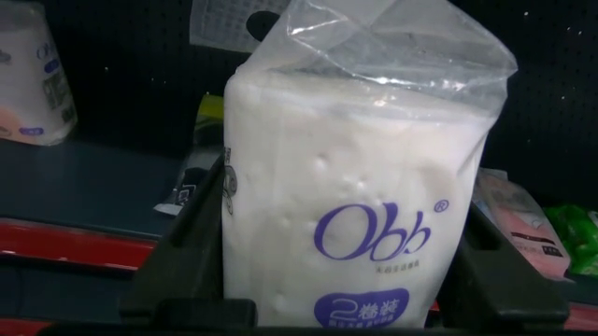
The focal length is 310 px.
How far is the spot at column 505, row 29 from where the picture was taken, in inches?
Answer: 18.2 inches from the camera.
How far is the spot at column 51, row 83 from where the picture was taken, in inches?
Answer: 14.3 inches from the camera.
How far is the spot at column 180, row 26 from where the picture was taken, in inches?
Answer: 18.4 inches from the camera.
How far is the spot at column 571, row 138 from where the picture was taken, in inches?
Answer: 23.8 inches from the camera.
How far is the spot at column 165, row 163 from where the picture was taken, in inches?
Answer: 17.2 inches from the camera.
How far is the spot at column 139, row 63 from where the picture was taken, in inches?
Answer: 20.0 inches from the camera.
